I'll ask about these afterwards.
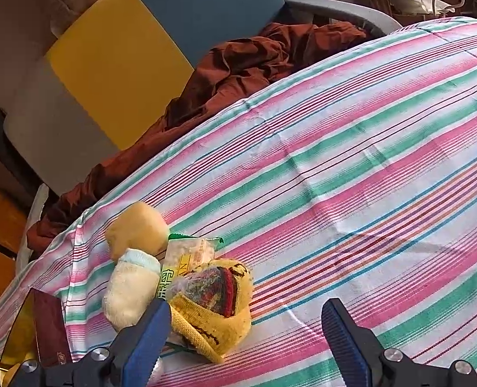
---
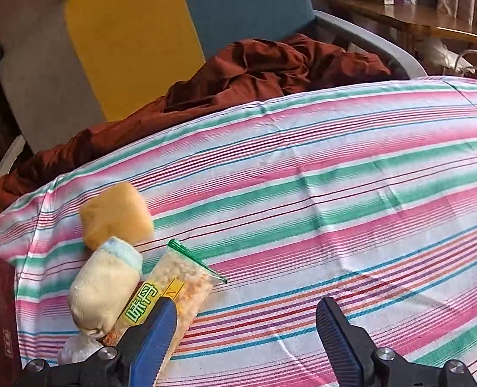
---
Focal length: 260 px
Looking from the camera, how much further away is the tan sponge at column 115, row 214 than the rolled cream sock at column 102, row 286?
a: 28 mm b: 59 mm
b
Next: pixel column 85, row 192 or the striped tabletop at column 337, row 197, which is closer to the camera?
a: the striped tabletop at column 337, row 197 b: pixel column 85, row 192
a
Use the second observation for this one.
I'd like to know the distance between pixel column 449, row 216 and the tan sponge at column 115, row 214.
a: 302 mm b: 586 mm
a
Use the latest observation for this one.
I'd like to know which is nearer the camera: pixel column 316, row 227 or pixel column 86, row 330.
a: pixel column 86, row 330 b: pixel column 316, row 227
a
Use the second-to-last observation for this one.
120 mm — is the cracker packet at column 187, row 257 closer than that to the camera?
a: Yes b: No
b
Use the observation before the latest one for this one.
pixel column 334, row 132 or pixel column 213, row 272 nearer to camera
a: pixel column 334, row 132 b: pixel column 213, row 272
b
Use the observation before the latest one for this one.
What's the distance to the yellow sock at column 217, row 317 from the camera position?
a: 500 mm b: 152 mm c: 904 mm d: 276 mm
b
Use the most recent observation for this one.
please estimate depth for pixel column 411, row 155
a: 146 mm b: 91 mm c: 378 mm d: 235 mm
d
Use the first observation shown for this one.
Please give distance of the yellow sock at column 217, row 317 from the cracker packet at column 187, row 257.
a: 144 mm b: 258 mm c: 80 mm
c
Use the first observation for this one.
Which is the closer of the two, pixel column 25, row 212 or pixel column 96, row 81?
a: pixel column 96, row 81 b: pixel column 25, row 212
a
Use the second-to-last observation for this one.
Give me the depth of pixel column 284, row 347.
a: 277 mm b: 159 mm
b
